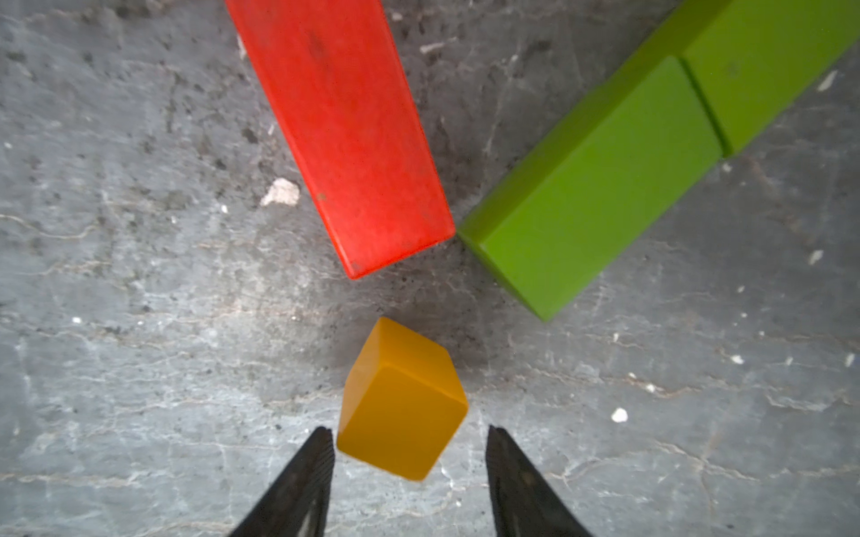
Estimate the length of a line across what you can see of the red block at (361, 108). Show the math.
Physical size ≈ 2.8 cm
Edges: (287, 141), (408, 89)
Apparent size = √((408 - 287)² + (141 - 89)²) = 132 px
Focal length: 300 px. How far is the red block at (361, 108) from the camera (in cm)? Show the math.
Distance = focal length · physical size / apparent size = 300 · 2.8 / 132 = 6.4 cm
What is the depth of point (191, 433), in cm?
11.3
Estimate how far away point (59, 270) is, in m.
0.09
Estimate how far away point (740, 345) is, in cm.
12.8
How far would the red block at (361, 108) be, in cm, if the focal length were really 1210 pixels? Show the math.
Distance = focal length · physical size / apparent size = 1210 · 2.8 / 132 = 25.7 cm
